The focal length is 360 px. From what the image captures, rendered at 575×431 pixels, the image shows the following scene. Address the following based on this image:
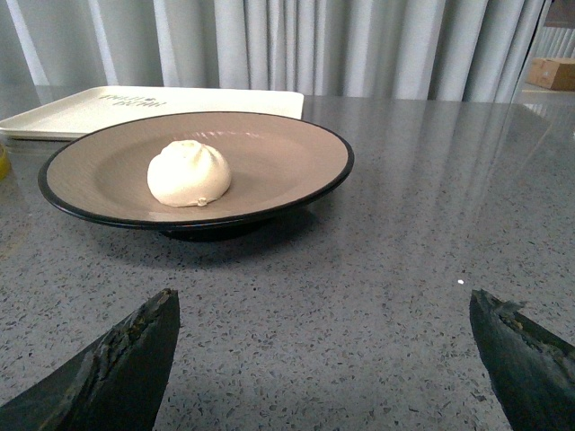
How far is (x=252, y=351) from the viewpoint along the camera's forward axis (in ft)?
0.571

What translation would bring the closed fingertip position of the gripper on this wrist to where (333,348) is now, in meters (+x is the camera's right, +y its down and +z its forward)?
(0.015, 0.041, 0.076)

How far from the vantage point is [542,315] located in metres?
0.198

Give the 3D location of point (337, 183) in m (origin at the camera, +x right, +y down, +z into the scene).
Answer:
(0.031, -0.023, 0.224)

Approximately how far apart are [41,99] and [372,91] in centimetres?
61.9

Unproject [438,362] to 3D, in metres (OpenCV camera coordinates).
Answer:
(0.072, 0.068, 0.170)

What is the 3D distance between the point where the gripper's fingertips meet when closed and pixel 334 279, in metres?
0.124

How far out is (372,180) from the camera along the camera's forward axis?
1.159 ft

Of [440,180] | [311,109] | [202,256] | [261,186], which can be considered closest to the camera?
[202,256]

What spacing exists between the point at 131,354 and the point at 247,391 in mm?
95

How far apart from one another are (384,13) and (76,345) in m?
0.679

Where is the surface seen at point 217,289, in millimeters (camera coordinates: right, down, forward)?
(-42, 41, 212)

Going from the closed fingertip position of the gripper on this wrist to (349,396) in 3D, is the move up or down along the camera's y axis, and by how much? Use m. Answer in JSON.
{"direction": "down", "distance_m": 0.054}

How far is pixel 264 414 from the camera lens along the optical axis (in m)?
0.147

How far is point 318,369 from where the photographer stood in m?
0.166

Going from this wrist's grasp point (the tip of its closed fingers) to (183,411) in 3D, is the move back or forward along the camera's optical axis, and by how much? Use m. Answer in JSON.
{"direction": "forward", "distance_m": 0.047}

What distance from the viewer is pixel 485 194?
330mm

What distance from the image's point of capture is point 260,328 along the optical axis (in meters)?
0.187

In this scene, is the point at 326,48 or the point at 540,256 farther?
the point at 326,48

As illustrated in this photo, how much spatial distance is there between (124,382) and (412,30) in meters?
0.723

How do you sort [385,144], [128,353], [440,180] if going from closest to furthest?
[128,353]
[440,180]
[385,144]

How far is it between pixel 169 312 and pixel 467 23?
0.720 meters

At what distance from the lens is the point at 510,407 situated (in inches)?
3.30

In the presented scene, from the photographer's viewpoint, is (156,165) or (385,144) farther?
(385,144)

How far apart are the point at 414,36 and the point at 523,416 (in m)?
0.695

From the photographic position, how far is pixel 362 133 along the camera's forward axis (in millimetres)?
492

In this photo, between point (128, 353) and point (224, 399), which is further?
point (224, 399)
